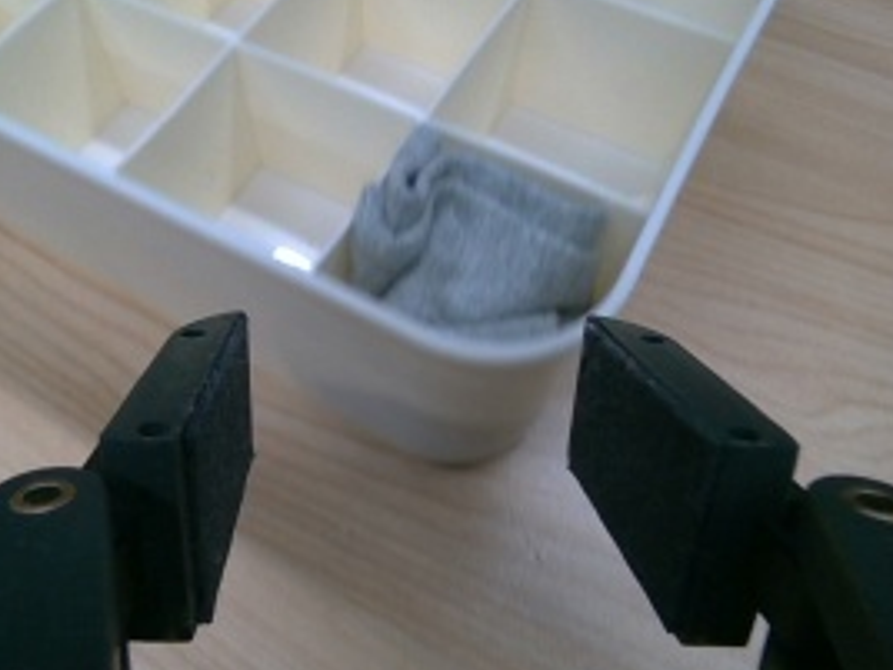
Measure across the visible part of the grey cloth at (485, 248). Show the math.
Physical size ≈ 5.8 cm
Endpoints: (360, 196), (590, 293)
Size in pixels = √((590 − 360)² + (293 − 196)²) = 250 px
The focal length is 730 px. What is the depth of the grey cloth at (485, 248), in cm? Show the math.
Depth = focal length × physical size ÷ size in pixels = 730 × 5.8 ÷ 250 = 16.9 cm
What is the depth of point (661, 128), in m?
0.214
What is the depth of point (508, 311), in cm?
16.7
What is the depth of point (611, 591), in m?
0.169
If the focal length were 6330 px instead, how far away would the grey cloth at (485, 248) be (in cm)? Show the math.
Depth = focal length × physical size ÷ size in pixels = 6330 × 5.8 ÷ 250 = 146.9 cm
